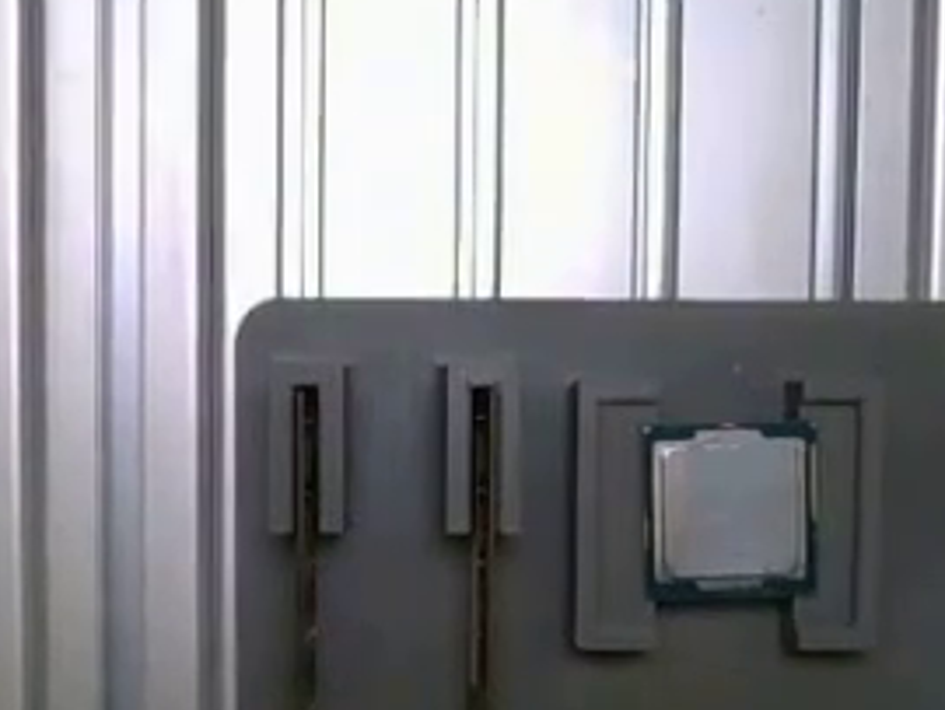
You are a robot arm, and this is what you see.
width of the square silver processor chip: 3.3 cm.
